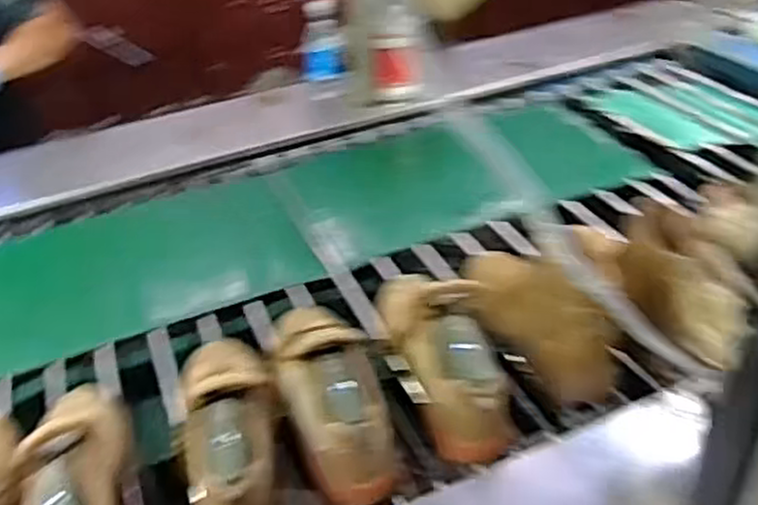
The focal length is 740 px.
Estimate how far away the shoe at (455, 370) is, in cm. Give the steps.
Edges: (415, 274), (486, 465)
True span parallel to the image plane: about 24.4 cm
Span in the image = sqrt((486 - 415)^2 + (465 - 274)^2) = 204 px
Depth = focal length * true span / span in the image = 740 * 24.4 / 204 = 88.5 cm
